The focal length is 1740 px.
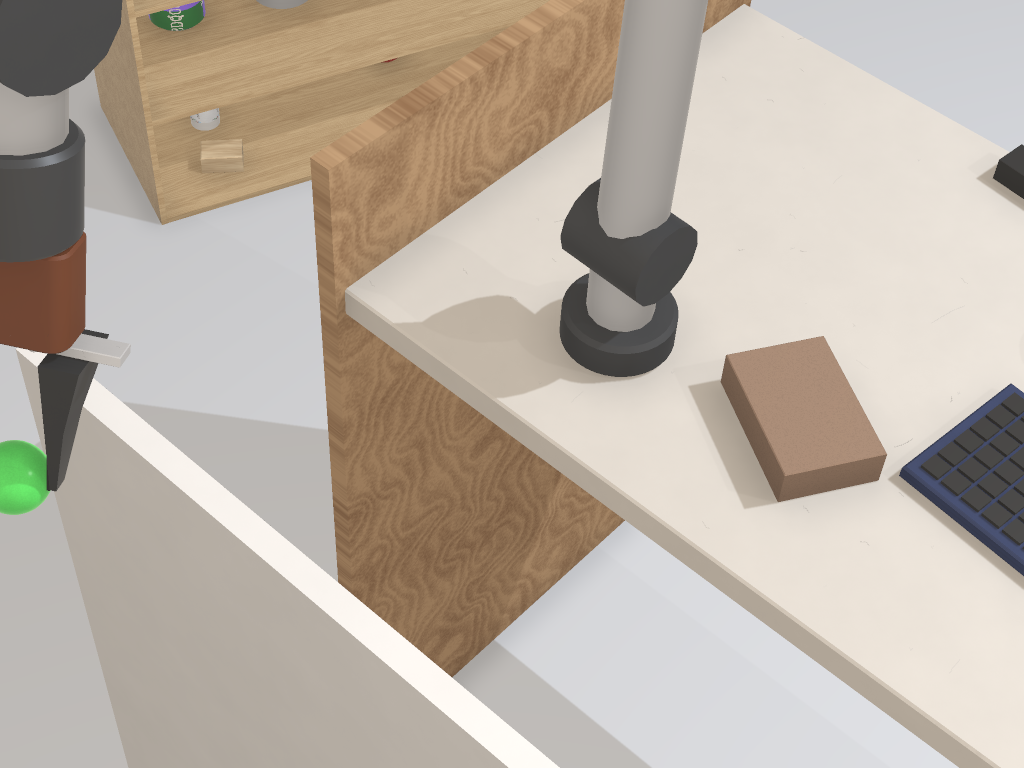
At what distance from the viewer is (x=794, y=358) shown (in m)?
1.326

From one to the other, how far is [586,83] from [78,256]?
2.472 feet

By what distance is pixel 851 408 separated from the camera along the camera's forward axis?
4.251ft

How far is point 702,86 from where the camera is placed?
1.582 metres

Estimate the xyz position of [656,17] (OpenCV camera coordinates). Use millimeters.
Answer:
(93, -235, 1115)

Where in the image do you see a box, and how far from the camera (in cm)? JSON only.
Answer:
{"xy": [802, 418], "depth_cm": 128.8}

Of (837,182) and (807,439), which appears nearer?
(807,439)

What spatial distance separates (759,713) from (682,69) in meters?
1.088

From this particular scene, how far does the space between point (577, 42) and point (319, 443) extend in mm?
943

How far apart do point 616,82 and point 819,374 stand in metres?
0.290

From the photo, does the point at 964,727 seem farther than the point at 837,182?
No

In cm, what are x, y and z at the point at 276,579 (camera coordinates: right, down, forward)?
(-14.5, 12.0, 106.6)

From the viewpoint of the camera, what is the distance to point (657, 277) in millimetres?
1279

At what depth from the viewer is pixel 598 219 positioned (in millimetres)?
1271

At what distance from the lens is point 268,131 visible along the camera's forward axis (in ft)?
8.709

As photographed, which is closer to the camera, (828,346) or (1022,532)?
(1022,532)

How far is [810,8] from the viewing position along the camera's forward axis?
2920 millimetres

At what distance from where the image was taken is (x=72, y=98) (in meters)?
2.700
